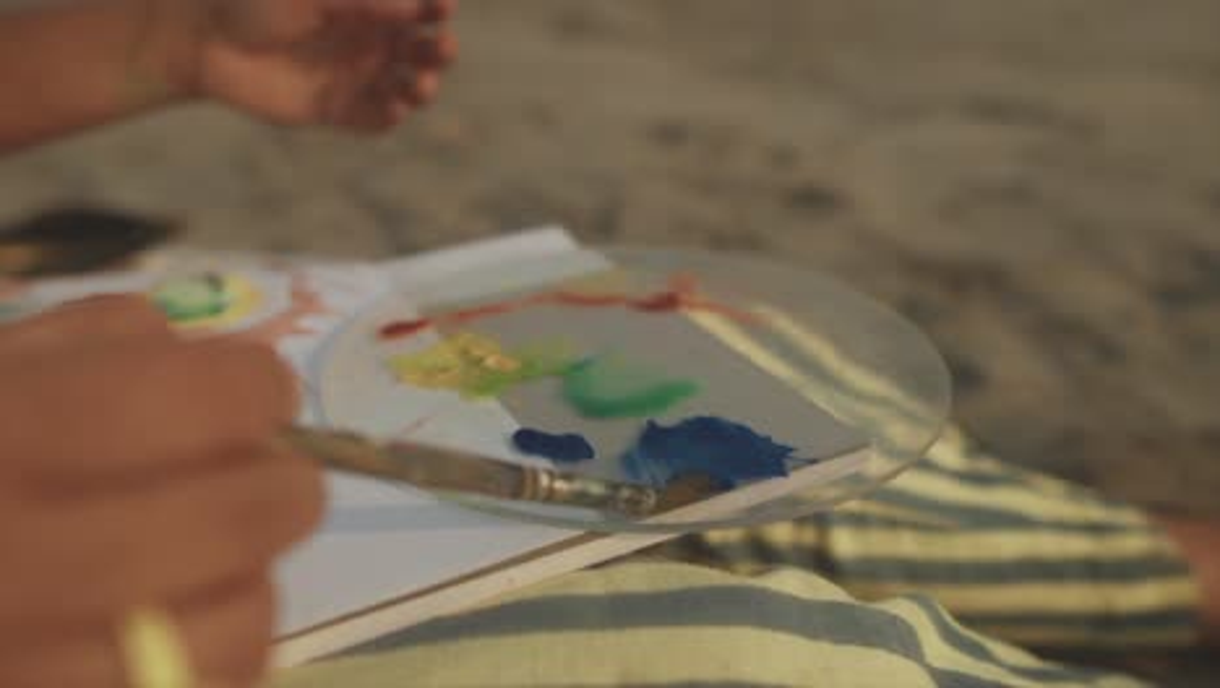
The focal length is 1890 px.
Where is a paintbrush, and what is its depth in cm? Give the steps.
Location: (486, 473)
Edges: (282, 436), (710, 493)
Size in pixels = √((710 − 282)² + (493 − 436)²) = 432 px
Physical size ≈ 13.2 cm
Depth = focal length × physical size ÷ size in pixels = 1890 × 13.2 ÷ 432 = 57.8 cm
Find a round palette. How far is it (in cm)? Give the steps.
Location: (650, 384)
Edges: (321, 358), (947, 405)
Size in pixels = √((947 − 321)² + (405 − 358)²) = 628 px
Physical size ≈ 22.5 cm
Depth = focal length × physical size ÷ size in pixels = 1890 × 22.5 ÷ 628 = 67.7 cm
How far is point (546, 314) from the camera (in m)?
0.726
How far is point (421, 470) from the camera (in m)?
0.559
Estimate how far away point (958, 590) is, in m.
0.740
